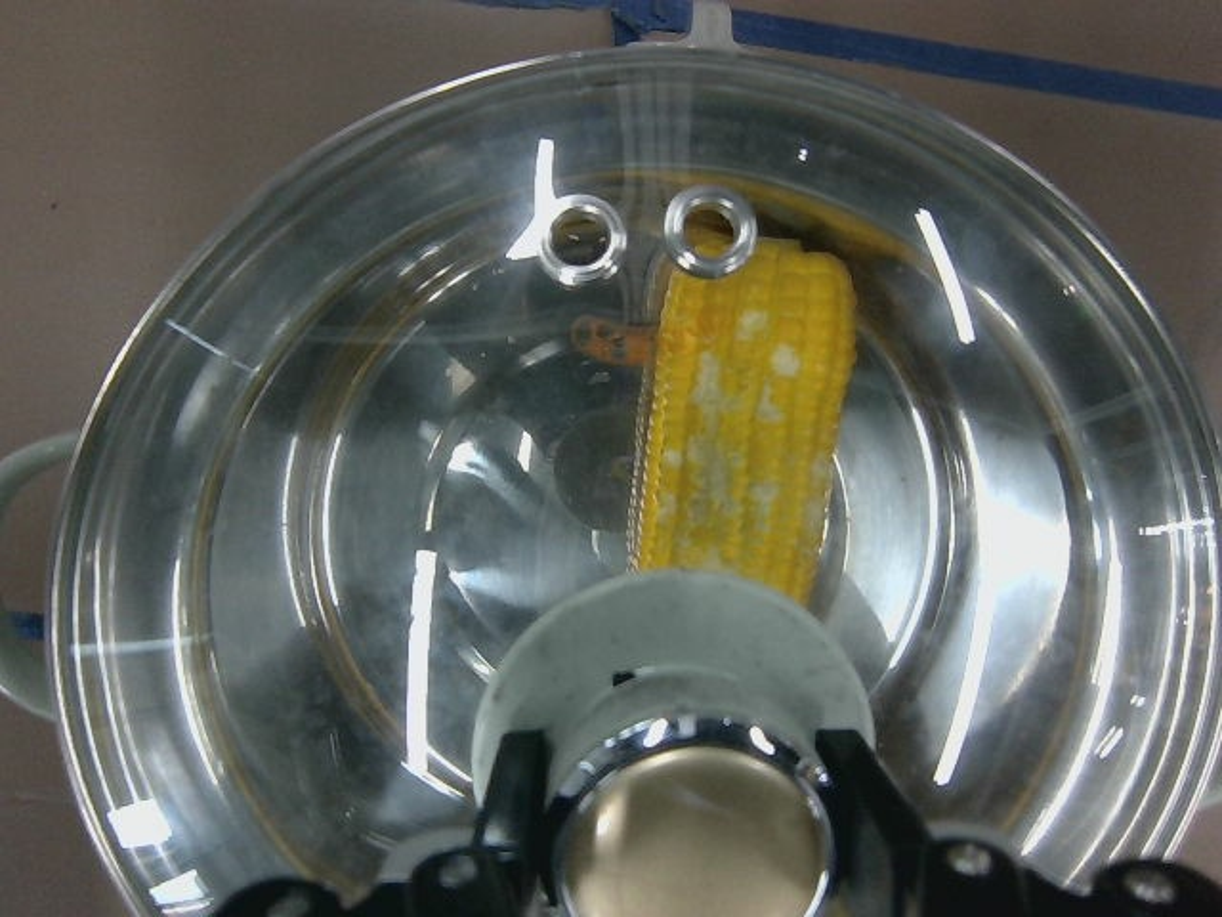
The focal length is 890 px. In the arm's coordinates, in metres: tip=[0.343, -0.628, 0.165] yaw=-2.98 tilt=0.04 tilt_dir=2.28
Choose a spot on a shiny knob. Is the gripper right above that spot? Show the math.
Shiny knob: at (688, 839)
Going straight down, the gripper lands at: (680, 778)
Error right in the image ≈ -0.001 m
Error up in the image ≈ 0.006 m, ignoring height (the point only appears below the landing spot because of the viewpoint)
Image right, in the arm's axes = (cos(yaw), sin(yaw)) = (cos(-2.98), sin(-2.98)) = (-0.987, -0.161)
Image up, in the arm's axes = (-sin(yaw), cos(yaw)) = (0.161, -0.987)
Move = error right · image right + error up · image up = -0.001 · (-0.987, -0.161) + 0.006 · (0.161, -0.987) = (0.002, -0.006) m
New position = tip + move = (0.343, -0.628) + (0.002, -0.006) = (0.345, -0.634) m
Distance to move = √(0.002² + (-0.006)²) = 0.006 m
Lined up (within 0.02 m)? 0.006 < 0.02, so yes
